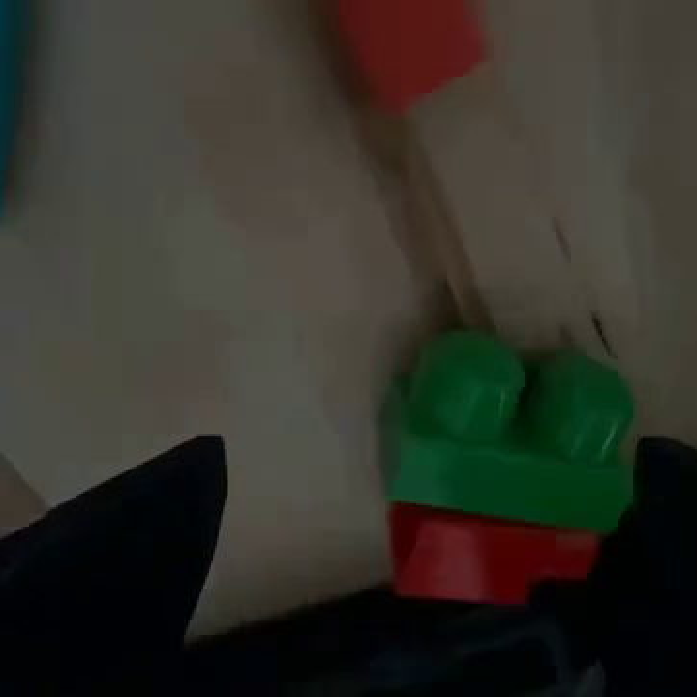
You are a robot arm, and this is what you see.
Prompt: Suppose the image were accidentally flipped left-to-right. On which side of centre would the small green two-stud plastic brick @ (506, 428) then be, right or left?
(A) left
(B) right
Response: (A)

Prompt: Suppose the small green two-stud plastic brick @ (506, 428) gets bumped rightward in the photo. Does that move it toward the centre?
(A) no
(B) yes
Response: (A)

